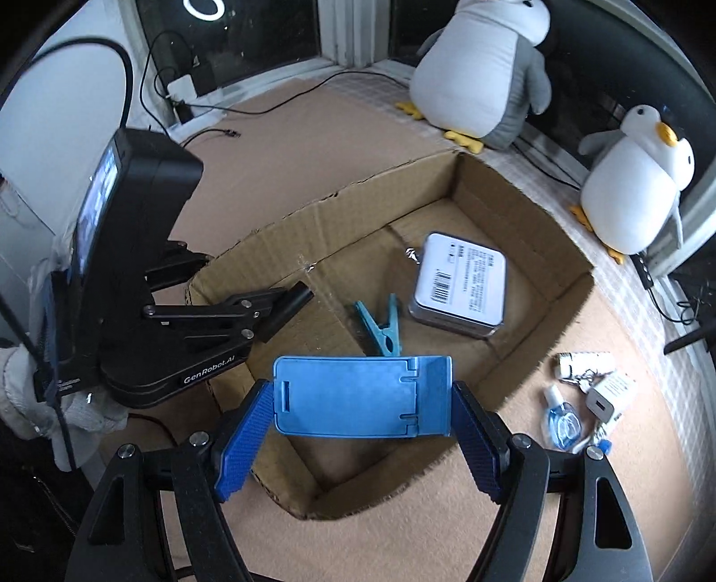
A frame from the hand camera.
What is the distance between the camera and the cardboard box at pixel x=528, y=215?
roughly 19.2 centimetres
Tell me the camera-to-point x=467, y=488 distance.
roughly 16.0 centimetres
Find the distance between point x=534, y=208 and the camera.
roughly 18.3 centimetres
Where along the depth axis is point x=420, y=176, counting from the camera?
roughly 21.5 centimetres
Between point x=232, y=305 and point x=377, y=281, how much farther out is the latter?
roughly 6.1 centimetres
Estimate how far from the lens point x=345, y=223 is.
roughly 21.2 centimetres
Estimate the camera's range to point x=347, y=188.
roughly 18.5 centimetres
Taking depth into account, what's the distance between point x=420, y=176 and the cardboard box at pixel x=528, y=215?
roughly 9.9 centimetres
